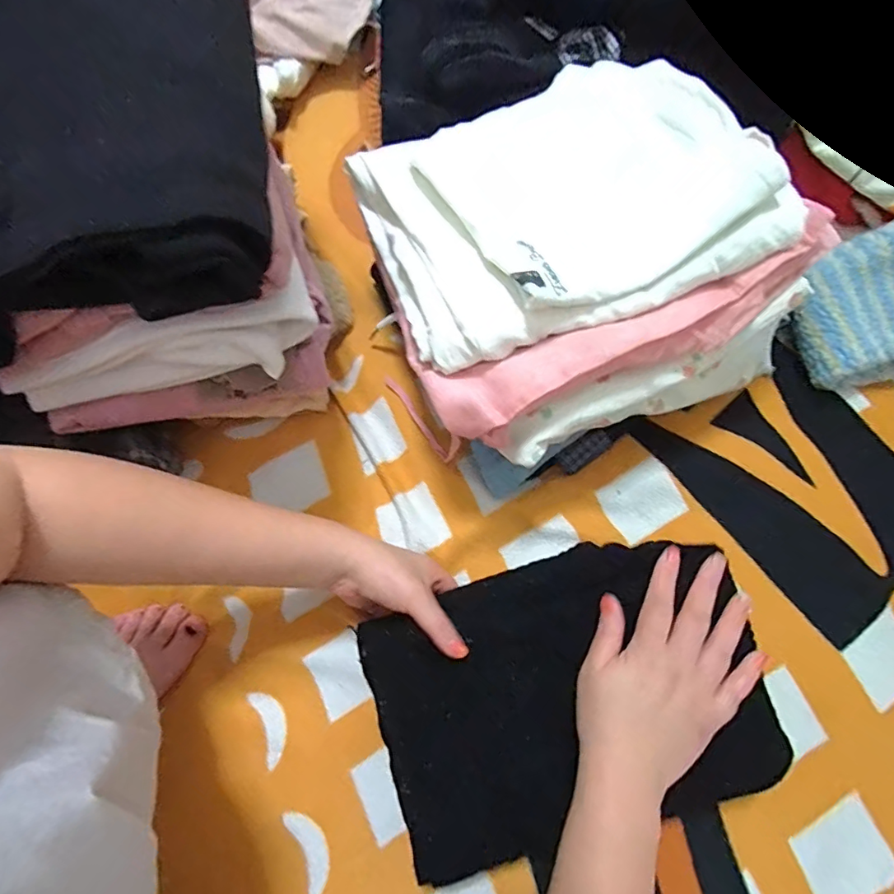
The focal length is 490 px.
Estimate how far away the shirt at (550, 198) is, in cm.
36.8
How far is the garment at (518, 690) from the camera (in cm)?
37.2
